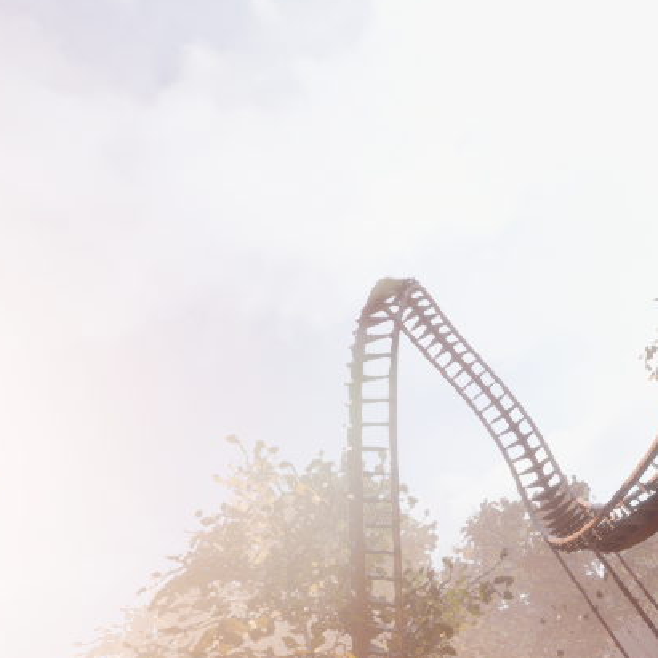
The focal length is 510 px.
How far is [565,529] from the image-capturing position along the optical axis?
21.0m

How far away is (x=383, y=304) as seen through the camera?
2158cm

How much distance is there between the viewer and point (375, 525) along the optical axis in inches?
738

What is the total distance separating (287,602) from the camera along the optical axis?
2061 cm

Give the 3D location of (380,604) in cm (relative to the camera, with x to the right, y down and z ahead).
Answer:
(195, 982, 1864)

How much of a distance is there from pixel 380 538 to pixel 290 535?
606 cm

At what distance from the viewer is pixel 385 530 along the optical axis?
25687mm

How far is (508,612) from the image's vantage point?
73.1 meters

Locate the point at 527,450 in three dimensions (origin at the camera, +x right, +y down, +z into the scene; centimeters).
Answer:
(1094, 657, 2741)

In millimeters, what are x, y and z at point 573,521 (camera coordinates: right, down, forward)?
(10658, 8239, 21672)

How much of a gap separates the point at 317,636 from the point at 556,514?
12053 millimetres

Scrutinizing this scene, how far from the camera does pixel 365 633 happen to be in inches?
738

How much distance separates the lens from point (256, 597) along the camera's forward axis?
20.9 m

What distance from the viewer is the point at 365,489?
24779mm
